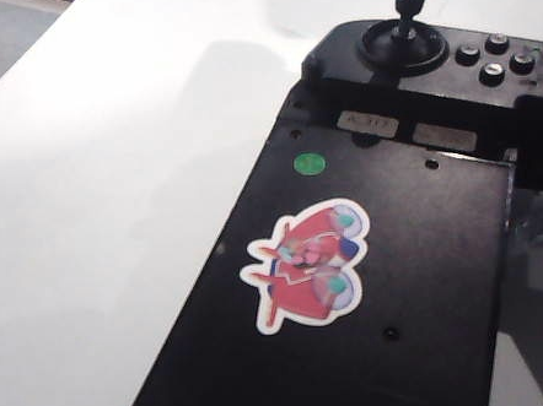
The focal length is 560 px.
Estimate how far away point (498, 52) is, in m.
0.193
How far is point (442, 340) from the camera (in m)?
0.139
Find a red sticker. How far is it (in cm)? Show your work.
Location: (307, 282)
Opposite edges: (256, 285), (366, 249)
Span in pixels = √((366 - 256)² + (285 - 249)²) = 116 px
Physical span ≈ 3.3 cm
Depth = focal length · physical span / span in pixels = 560 · 3.3 / 116 = 15.9 cm
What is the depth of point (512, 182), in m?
0.173
